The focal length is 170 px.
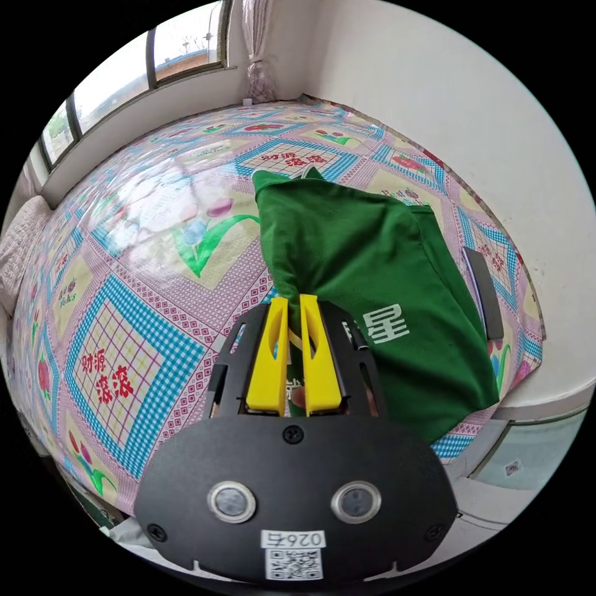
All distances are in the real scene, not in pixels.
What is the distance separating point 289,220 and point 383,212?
17.6cm

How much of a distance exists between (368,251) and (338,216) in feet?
0.263

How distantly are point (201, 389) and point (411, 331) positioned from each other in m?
0.282

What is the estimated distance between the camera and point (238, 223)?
285 millimetres

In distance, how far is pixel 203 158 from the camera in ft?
1.325

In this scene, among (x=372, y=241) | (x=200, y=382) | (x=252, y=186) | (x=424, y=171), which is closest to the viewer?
(x=200, y=382)

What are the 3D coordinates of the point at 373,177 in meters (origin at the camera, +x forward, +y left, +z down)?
(0.380, -0.202, -0.338)

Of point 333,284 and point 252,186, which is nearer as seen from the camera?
point 333,284

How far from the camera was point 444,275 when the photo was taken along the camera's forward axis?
234mm

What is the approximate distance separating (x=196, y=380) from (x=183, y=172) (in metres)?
0.567

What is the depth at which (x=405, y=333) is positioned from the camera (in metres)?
0.197

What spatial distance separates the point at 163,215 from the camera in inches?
11.62

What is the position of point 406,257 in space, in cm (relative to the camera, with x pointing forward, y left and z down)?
(24.1, -16.9, -6.9)

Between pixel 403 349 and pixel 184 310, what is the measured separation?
11.87 inches

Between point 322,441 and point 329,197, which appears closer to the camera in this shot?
point 322,441

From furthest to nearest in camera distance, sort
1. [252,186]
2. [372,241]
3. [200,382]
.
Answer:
1. [252,186]
2. [372,241]
3. [200,382]

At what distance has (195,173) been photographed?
14.26 inches

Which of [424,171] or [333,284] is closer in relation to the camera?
[333,284]

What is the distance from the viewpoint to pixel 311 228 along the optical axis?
25.0 cm

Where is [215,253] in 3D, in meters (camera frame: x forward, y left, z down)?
(0.259, 0.137, -0.078)

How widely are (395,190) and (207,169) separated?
20.46 inches

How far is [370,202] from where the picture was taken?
279mm

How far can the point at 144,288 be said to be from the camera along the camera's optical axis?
0.755ft
